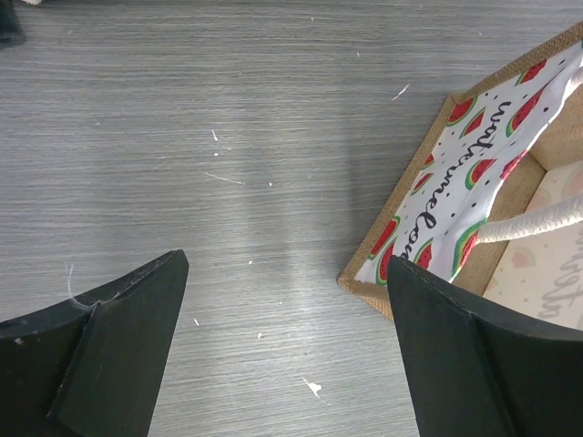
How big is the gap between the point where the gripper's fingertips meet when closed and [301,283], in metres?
0.180

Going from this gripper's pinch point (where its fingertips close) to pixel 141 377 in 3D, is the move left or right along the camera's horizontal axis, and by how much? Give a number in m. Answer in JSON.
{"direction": "left", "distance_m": 0.043}

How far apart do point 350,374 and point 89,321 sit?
0.956 ft

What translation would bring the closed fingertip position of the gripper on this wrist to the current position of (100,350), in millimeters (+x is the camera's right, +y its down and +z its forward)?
(-42, 14, -67)

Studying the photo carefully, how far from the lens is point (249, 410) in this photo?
0.311 metres

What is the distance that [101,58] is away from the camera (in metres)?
0.313

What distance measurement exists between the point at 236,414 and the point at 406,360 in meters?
0.238

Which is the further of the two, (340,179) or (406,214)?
(340,179)

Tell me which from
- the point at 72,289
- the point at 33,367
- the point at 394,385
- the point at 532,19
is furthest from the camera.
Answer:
the point at 532,19

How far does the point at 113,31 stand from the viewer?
316 millimetres

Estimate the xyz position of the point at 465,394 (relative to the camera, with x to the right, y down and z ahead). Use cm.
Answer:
(4.1, 4.1, 8.4)

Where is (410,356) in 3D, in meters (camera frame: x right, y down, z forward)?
(0.041, 0.047, 0.121)

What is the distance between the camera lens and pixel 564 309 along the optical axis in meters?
0.261

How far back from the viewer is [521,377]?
0.064m

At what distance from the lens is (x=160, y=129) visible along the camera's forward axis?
1.036 feet

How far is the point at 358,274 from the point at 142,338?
240mm

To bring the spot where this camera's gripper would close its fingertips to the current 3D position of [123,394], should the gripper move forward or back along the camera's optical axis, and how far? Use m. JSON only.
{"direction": "back", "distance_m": 0.055}

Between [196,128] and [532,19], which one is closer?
[196,128]

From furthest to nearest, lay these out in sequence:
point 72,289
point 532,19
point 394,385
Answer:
point 532,19 > point 394,385 > point 72,289

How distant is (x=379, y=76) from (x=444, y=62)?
72 millimetres

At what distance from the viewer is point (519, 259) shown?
0.328 metres

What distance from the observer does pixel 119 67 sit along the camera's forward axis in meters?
0.314

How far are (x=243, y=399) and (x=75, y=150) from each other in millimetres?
262

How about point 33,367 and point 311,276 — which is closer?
point 33,367

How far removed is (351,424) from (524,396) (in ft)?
0.990

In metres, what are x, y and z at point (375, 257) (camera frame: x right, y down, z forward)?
(0.073, 0.032, 0.308)

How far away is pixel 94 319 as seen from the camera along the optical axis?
8.0 centimetres
